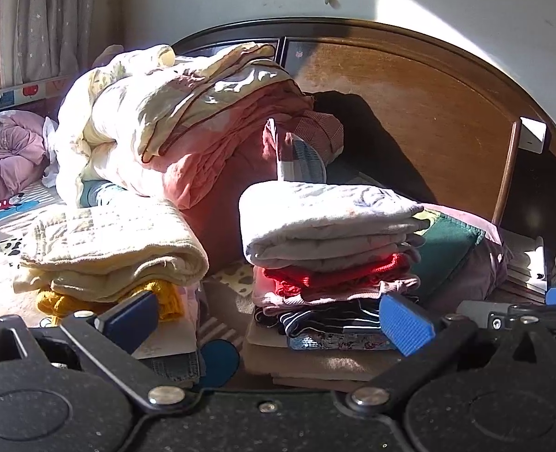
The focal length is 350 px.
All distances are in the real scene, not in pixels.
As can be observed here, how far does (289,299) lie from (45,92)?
5.846 feet

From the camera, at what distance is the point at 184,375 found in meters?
0.454

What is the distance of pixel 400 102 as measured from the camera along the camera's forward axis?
0.847 m

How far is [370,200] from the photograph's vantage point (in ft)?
1.496

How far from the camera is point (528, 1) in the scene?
595mm

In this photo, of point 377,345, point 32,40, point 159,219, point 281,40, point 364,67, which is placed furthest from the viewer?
point 32,40

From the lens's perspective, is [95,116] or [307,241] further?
[95,116]

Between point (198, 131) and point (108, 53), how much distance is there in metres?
1.059

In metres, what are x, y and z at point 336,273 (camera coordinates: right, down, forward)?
(0.071, 0.058, 0.411)

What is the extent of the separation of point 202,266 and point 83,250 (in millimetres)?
161

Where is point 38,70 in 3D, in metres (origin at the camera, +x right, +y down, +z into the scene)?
(-1.239, -0.798, 1.338)

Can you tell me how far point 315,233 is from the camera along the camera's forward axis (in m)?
0.410

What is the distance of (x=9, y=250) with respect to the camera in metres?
0.764

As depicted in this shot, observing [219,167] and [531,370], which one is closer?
[531,370]

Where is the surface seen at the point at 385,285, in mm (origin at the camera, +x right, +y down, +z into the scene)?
(128, 72, 395)

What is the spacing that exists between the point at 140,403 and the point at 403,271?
1.305 ft

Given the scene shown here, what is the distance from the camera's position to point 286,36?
1032mm

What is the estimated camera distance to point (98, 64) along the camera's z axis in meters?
1.307

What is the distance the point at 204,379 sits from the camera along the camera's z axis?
481 mm

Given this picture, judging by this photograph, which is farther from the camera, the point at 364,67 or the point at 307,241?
the point at 364,67

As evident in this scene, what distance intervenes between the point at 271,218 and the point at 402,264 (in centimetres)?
17.2

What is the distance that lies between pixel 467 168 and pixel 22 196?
1.506m

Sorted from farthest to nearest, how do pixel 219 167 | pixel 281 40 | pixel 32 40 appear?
1. pixel 32 40
2. pixel 281 40
3. pixel 219 167
